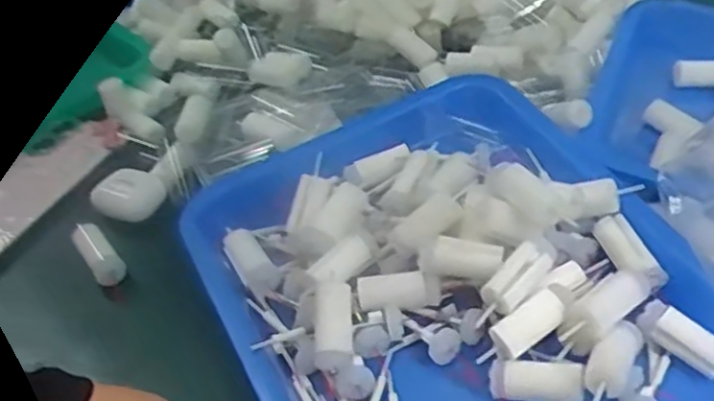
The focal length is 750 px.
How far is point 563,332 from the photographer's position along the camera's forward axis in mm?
407

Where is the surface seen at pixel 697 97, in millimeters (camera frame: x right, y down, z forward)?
(264, -80, 582)

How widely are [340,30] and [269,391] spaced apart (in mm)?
342

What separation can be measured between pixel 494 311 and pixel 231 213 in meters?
0.194

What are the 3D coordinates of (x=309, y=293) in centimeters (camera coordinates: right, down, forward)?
(-2.9, 5.6, 45.3)

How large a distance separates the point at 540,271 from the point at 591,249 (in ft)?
0.208

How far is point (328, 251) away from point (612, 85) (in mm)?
277

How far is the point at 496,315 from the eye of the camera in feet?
1.366

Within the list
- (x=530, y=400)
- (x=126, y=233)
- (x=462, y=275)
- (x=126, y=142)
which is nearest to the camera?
(x=530, y=400)

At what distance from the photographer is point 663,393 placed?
0.403 meters

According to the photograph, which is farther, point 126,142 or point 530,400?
point 126,142

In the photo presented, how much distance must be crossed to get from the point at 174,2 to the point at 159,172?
211mm

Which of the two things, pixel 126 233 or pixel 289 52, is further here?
pixel 289 52

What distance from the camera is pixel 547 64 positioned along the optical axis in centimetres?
60.1

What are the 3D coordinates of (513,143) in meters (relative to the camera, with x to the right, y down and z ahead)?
(0.113, -0.041, 0.542)

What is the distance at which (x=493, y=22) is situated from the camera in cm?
62.1

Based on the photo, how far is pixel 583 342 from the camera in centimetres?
40.7

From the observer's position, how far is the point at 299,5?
0.684 metres

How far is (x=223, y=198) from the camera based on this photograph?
0.519m

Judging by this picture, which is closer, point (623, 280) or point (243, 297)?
point (623, 280)

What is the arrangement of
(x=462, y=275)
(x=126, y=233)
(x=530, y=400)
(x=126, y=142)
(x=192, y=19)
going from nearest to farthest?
(x=530, y=400) → (x=462, y=275) → (x=126, y=233) → (x=126, y=142) → (x=192, y=19)

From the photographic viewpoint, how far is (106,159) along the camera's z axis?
58.0cm

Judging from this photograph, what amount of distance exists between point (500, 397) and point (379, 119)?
0.764 ft
